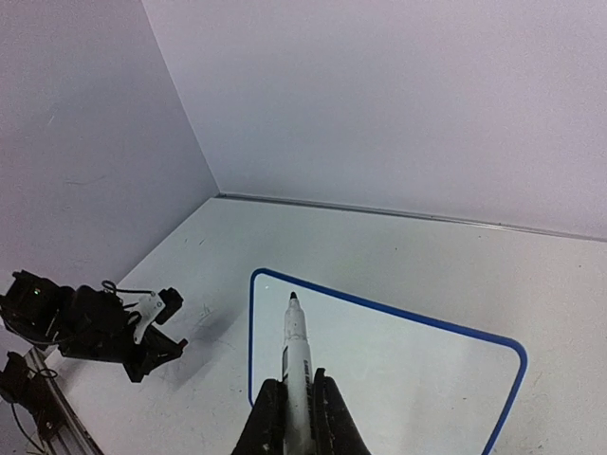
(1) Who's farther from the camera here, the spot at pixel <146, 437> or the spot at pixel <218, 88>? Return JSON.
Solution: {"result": "spot at pixel <218, 88>"}
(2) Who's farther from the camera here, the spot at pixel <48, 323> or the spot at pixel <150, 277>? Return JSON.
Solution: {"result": "spot at pixel <150, 277>"}
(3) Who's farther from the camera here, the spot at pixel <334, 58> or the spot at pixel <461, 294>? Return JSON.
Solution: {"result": "spot at pixel <334, 58>"}
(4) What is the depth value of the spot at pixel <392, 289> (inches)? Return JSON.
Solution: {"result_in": 21}
